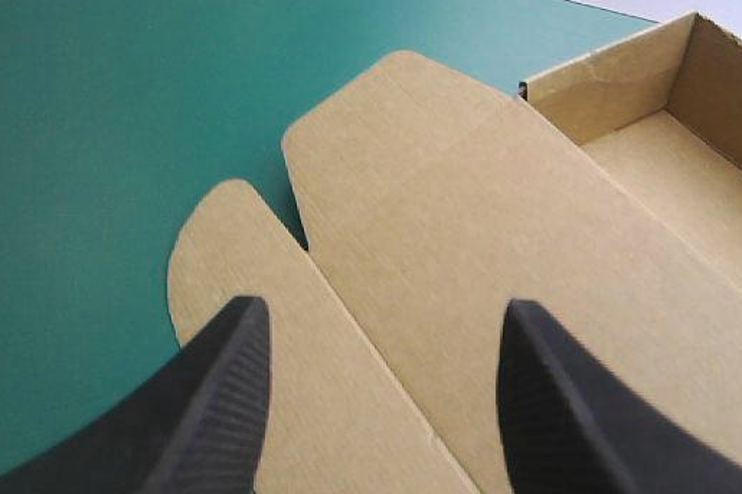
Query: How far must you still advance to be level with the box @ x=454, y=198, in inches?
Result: Around 13.7 in forward.
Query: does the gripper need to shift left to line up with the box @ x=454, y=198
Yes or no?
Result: No
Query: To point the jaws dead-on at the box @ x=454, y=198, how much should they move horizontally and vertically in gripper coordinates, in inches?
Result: Move the gripper 2.0 in right and 4.9 in down.
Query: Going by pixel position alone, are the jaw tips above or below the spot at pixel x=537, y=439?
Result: The jaw tips appear above the spot at pixel x=537, y=439 in the frame.
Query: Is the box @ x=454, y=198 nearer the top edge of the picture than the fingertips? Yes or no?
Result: Yes.
